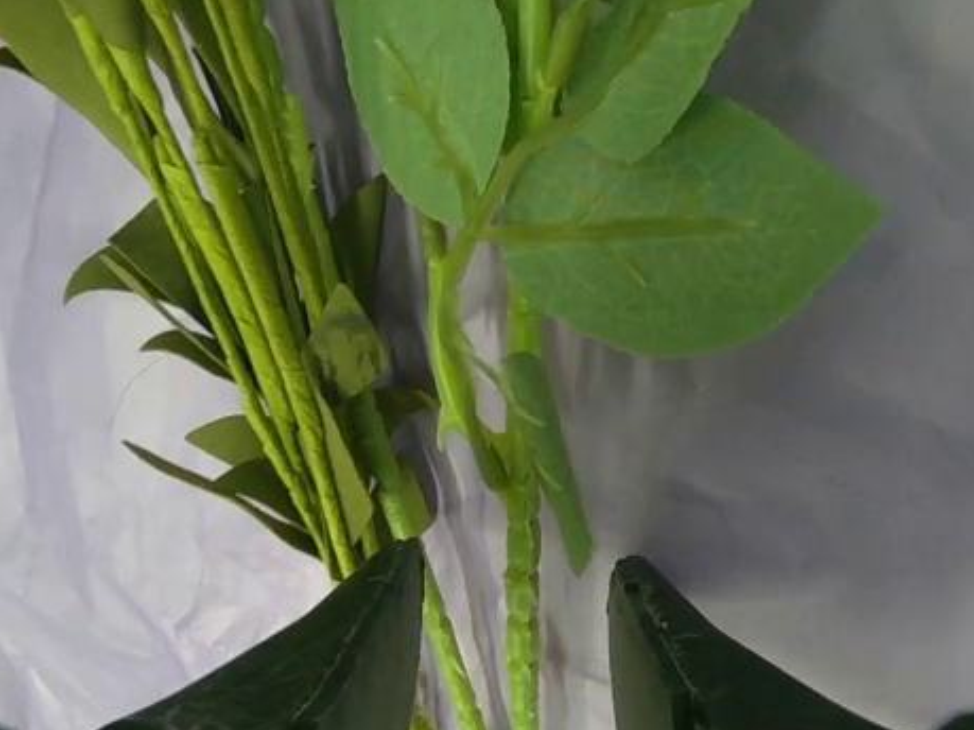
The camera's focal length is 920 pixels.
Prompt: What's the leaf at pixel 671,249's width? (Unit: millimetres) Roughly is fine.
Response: 34mm

